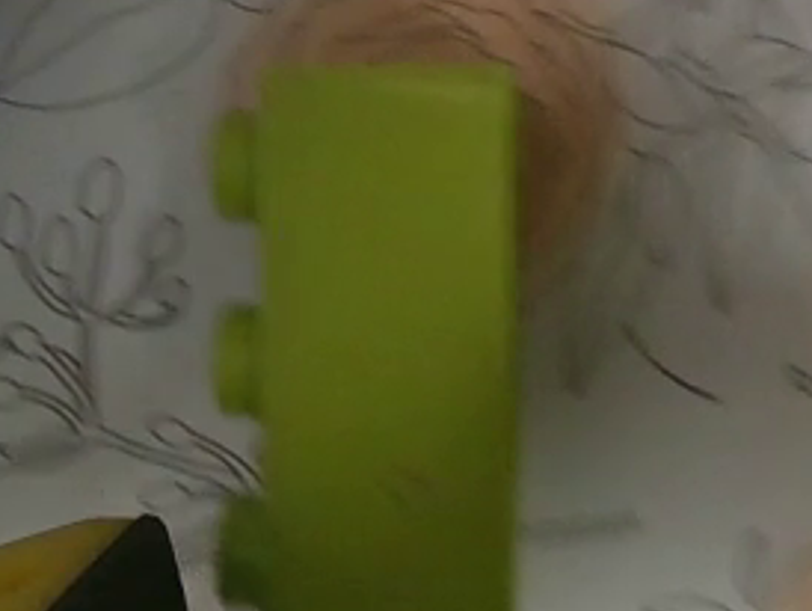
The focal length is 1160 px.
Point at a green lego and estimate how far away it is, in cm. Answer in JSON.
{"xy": [374, 173], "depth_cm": 8.8}
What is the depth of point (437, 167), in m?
0.088
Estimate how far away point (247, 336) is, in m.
0.091
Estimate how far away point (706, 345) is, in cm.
11.9
